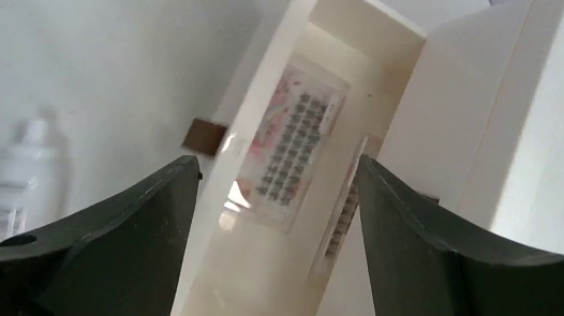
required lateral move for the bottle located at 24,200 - left
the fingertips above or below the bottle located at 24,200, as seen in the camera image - above
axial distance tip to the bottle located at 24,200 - 0.059 meters
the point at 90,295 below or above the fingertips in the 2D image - below
